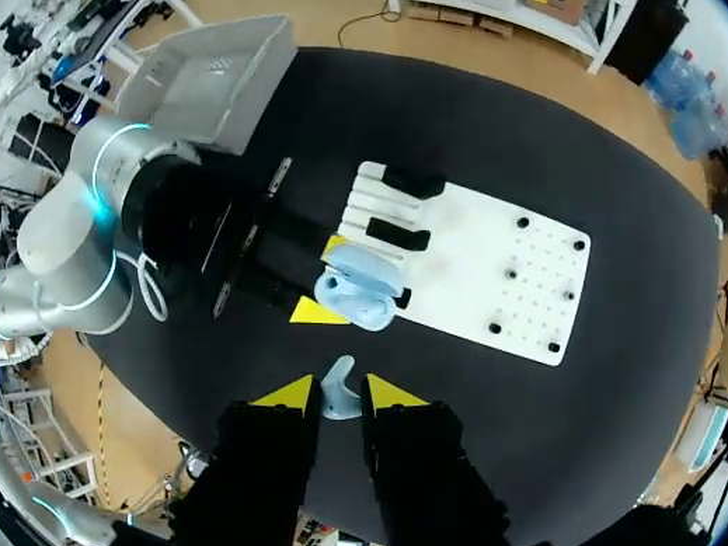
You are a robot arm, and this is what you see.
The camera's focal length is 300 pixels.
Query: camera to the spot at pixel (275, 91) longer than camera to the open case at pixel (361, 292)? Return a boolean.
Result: true
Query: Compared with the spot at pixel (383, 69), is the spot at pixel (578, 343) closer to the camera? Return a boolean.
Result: true
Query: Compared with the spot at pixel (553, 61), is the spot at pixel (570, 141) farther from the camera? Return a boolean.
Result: false
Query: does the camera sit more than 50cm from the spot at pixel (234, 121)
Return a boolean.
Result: false
